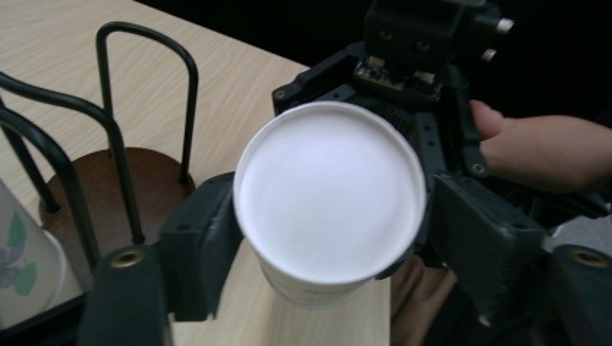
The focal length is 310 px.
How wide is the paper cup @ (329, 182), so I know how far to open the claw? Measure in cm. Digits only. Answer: 5.3
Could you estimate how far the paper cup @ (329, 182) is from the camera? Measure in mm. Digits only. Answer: 98
